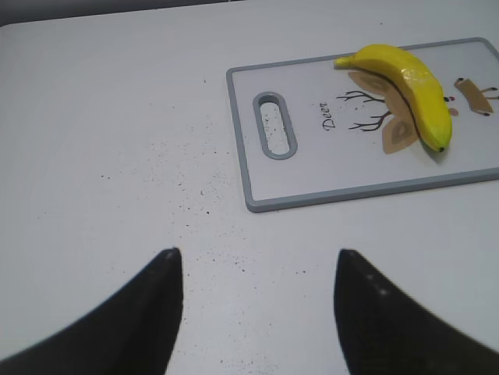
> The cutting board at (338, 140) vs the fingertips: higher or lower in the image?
Higher.
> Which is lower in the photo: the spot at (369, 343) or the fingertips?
The spot at (369, 343).
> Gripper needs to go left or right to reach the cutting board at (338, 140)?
right
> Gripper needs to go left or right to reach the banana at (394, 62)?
right
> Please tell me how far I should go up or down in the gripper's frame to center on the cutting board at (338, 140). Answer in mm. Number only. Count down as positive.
40
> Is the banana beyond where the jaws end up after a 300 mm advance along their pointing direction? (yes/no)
Yes.
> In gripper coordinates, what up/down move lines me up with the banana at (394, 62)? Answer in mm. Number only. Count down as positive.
-39
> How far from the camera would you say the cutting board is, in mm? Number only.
430
